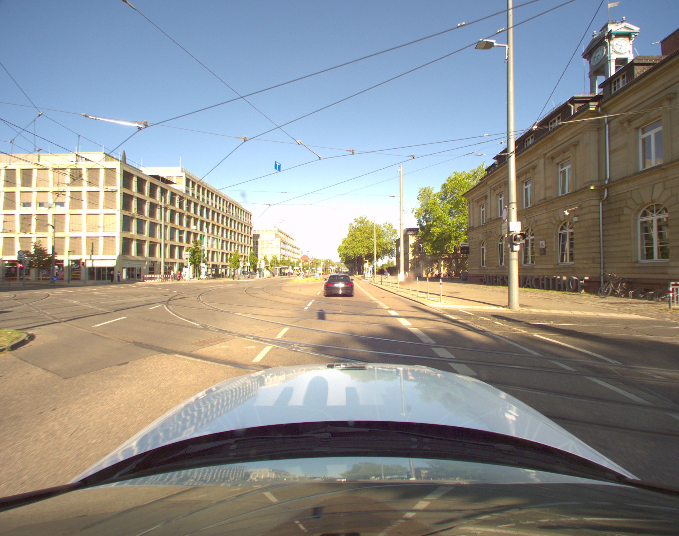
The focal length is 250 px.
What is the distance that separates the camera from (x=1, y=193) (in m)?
41.9

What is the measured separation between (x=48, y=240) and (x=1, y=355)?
5611cm

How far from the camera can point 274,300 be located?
13.7 meters

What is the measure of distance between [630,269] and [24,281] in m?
72.9

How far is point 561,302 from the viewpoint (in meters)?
11.0

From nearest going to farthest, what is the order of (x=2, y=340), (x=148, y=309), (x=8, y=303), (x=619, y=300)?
(x=2, y=340) < (x=148, y=309) < (x=619, y=300) < (x=8, y=303)

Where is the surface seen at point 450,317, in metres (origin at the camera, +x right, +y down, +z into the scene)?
(3.39, 1.61, 8.08)

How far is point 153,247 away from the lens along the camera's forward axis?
1935 inches

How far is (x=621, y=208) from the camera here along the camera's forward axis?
13.1m

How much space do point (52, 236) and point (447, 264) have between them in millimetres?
72548

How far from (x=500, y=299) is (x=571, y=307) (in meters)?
3.01

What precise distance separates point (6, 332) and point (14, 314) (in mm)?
5732

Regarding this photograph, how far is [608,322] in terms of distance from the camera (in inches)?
280

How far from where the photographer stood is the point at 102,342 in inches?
215

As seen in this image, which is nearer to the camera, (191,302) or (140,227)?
(191,302)

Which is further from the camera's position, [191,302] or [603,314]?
[191,302]

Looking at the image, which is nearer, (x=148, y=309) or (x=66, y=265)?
(x=148, y=309)

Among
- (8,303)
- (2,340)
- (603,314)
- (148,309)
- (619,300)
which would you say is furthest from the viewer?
(8,303)

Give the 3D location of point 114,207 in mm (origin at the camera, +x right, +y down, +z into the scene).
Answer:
(-37376, -9570, 41413)

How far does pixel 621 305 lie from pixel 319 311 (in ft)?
38.1

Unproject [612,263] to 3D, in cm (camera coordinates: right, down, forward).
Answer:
(1432, -15, 1357)

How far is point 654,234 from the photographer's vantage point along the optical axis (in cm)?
1449

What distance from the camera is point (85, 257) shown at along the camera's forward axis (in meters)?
41.3
